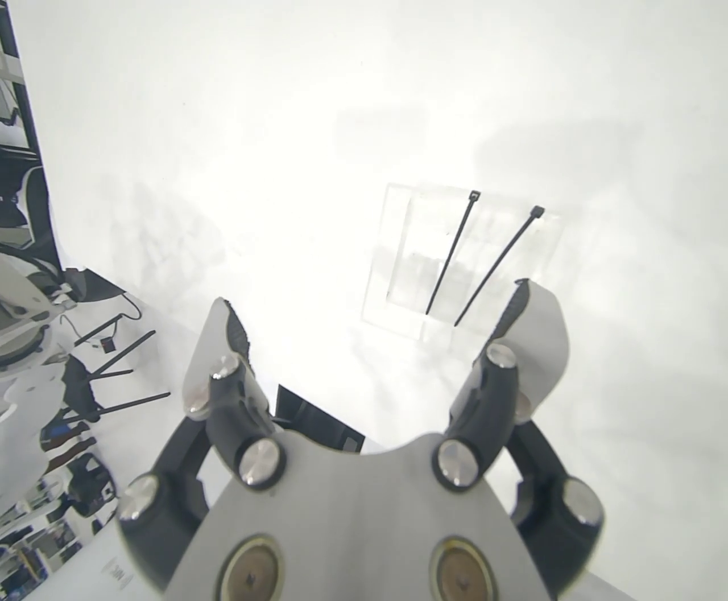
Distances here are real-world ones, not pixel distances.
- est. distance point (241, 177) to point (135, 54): 19.2 cm
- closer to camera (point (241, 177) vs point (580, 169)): Point (580, 169)
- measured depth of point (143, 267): 36.7 cm
